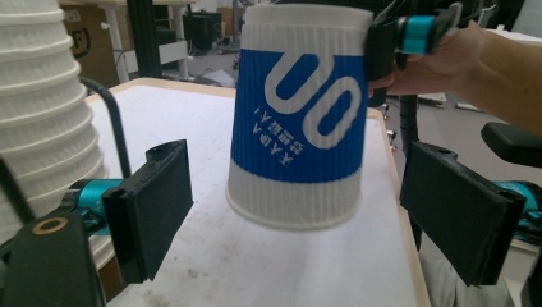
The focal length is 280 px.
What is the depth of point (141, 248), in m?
0.069
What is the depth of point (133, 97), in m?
0.526
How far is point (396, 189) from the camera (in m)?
0.317
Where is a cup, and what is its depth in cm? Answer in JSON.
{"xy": [294, 187], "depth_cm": 11.7}
